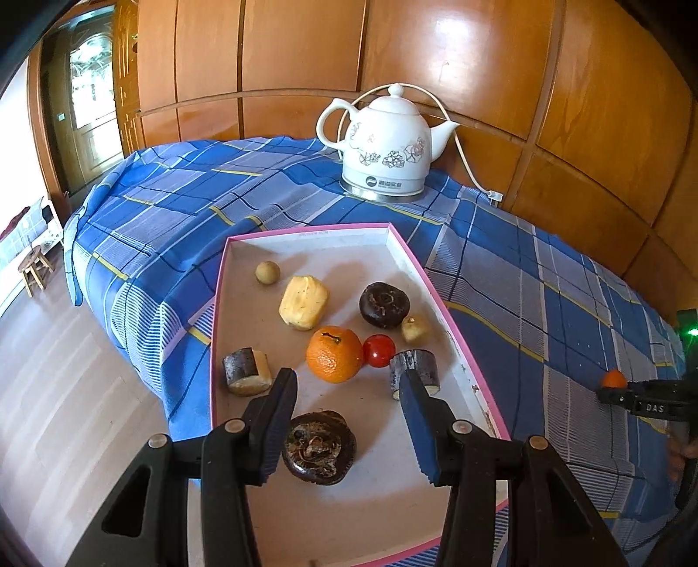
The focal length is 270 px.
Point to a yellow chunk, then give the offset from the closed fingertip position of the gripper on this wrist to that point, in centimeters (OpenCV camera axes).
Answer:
[304,302], offset (-3.4, -3.6, 8.5)

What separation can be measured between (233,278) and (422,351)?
0.624ft

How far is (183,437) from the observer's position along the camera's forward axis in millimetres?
169

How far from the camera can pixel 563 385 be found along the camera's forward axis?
0.678 feet

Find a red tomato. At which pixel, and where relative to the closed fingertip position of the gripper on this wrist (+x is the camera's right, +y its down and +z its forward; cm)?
(378, 350), offset (2.3, -0.1, 6.3)

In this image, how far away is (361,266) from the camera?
0.938ft

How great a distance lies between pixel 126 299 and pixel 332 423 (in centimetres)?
26.4

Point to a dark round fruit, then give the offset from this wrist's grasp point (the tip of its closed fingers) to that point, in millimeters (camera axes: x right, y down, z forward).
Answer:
(319,447), offset (-16, 49, 9)

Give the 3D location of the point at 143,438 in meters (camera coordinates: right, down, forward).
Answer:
(-0.606, 0.399, 0.551)

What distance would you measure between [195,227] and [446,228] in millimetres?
346

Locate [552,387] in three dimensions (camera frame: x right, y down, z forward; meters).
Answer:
(0.209, 0.085, 0.205)

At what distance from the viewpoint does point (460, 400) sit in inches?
7.52

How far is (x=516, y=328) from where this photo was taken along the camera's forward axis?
0.252 meters

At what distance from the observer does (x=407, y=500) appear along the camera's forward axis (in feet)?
0.458

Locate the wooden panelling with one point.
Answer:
(306, 57)

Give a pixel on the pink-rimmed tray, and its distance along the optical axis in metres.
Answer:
[449, 325], 0.210 metres

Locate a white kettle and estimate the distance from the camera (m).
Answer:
(384,148), 0.345 m

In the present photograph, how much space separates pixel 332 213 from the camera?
36.6 centimetres

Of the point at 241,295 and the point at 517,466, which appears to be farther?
the point at 241,295

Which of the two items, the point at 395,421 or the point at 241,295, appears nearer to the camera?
the point at 395,421

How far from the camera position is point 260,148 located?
1.934ft

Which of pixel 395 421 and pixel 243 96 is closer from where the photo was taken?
pixel 395 421

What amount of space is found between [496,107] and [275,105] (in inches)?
21.50
